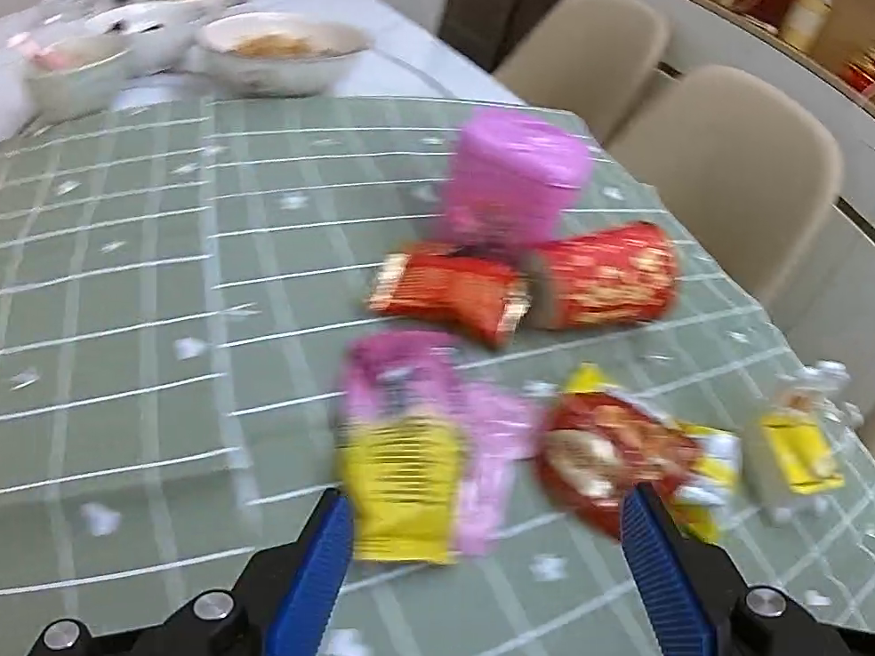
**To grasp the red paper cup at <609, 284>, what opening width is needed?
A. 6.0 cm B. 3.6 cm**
A

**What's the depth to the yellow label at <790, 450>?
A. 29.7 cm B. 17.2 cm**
A

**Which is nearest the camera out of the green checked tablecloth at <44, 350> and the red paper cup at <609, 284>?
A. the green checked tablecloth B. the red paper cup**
A

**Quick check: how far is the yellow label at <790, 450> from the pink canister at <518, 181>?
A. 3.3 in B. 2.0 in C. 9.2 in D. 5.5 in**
C

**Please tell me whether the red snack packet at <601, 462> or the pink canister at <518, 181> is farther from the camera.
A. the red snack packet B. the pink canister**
B

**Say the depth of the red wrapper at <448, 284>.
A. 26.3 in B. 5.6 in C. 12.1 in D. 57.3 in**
C

